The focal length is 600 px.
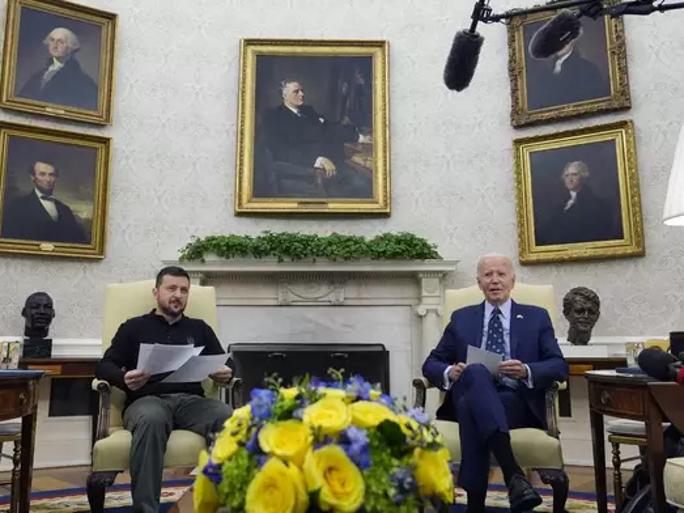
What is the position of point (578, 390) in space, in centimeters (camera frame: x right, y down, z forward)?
(198, 113, 514)

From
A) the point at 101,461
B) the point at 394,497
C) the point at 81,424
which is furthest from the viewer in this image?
the point at 81,424

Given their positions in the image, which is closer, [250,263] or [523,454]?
[523,454]

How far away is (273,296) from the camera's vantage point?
555cm

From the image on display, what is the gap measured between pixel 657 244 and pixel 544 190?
3.42 ft

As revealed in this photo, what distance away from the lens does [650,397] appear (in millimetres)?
2330

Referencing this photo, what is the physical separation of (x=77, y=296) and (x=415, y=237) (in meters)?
3.11

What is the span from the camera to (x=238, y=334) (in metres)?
5.51

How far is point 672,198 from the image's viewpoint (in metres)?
3.04

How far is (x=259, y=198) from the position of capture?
588 centimetres

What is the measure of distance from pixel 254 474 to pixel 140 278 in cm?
471

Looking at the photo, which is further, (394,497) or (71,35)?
(71,35)

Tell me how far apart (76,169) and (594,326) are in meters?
4.86

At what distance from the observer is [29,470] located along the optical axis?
2.81 meters

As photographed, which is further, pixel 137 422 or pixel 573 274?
pixel 573 274

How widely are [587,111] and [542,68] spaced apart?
0.63m

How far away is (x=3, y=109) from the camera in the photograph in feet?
17.1

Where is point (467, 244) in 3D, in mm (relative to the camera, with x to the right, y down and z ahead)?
(1212, -120, 5877)

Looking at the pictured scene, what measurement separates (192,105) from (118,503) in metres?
3.85

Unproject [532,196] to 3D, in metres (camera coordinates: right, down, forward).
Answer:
(1.78, -0.56, 5.71)

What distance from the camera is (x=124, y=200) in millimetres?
5655

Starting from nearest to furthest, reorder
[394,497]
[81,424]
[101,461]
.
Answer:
[394,497] → [101,461] → [81,424]

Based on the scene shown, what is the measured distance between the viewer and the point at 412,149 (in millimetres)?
6093
